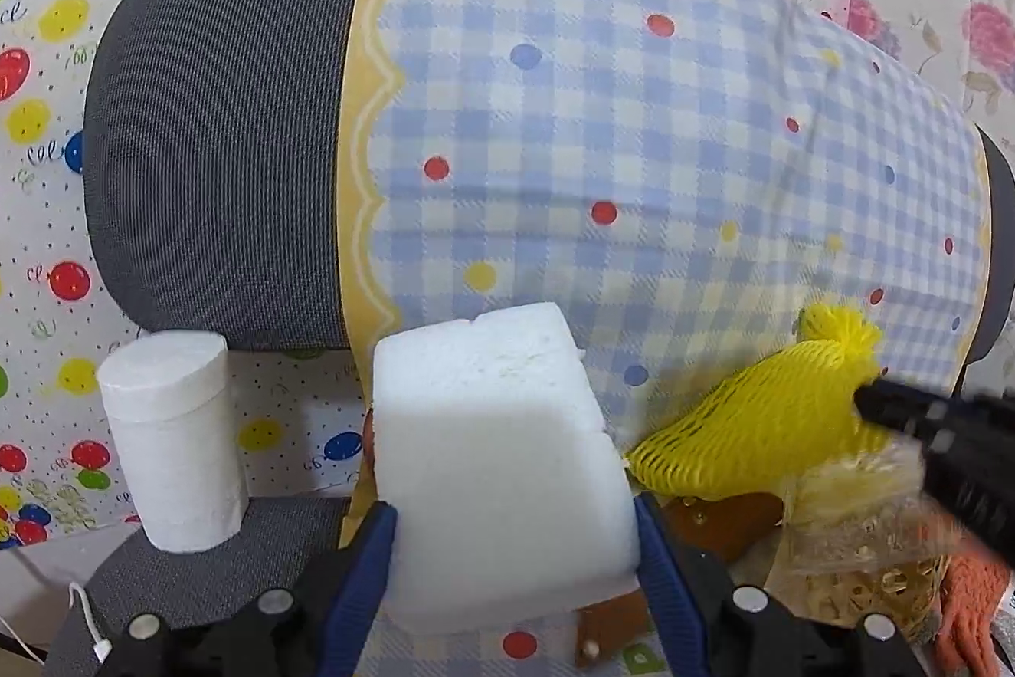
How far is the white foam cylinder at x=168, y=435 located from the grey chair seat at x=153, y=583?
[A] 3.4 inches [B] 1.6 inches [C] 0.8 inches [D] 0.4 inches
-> [A] 3.4 inches
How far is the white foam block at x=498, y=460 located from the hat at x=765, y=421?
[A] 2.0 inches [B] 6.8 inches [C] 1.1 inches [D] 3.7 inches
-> [B] 6.8 inches
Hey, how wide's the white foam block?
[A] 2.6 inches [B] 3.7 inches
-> [A] 2.6 inches
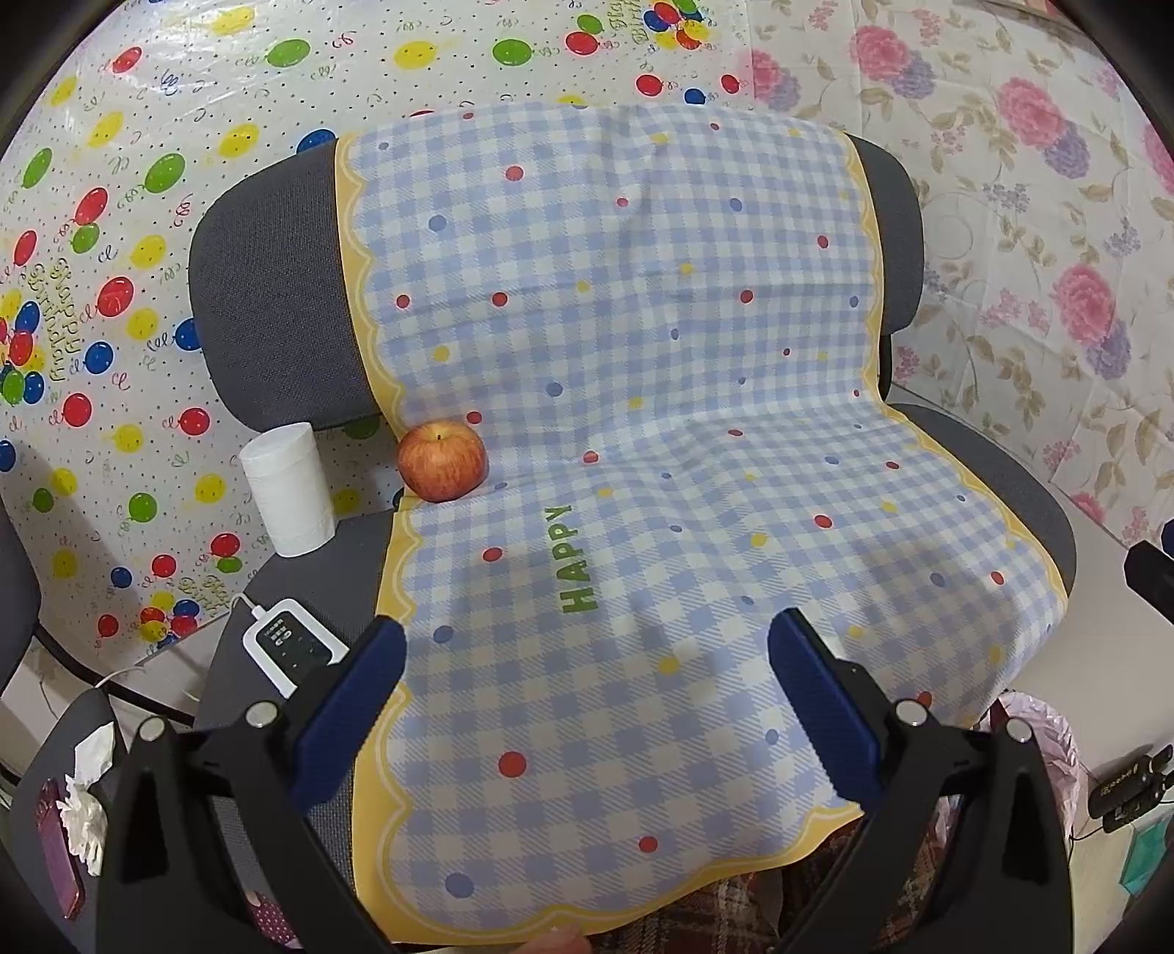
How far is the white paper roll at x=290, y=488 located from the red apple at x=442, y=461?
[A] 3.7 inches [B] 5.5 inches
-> [B] 5.5 inches
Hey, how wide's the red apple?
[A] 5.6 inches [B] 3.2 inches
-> [B] 3.2 inches
